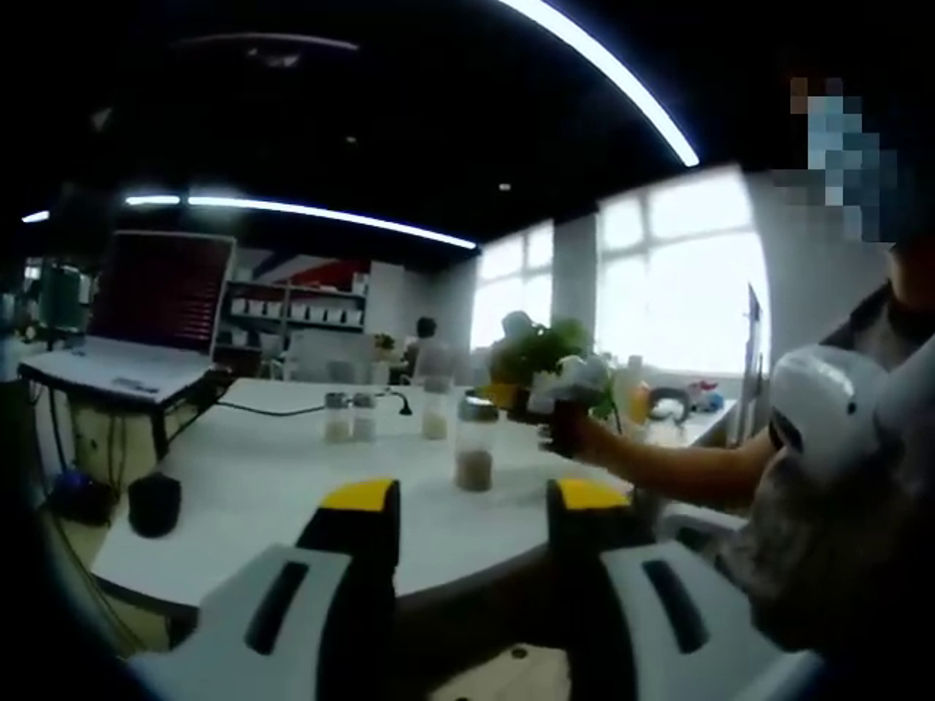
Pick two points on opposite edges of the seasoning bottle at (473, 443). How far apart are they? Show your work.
Physical size ≈ 4.9 cm
Edges: (456, 442), (494, 445)
Size in the image = √((494 - 456)² + (445 - 442)²) = 38 px
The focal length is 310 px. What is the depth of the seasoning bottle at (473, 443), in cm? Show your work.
Distance from the camera = focal length × physical size / size in the image = 310 × 4.9 / 38 = 40.0 cm
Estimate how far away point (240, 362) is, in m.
3.899
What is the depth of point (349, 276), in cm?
507.9
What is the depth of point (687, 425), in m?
0.784
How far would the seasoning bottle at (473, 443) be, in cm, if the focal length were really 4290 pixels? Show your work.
Distance from the camera = focal length × physical size / size in the image = 4290 × 4.9 / 38 = 553.2 cm
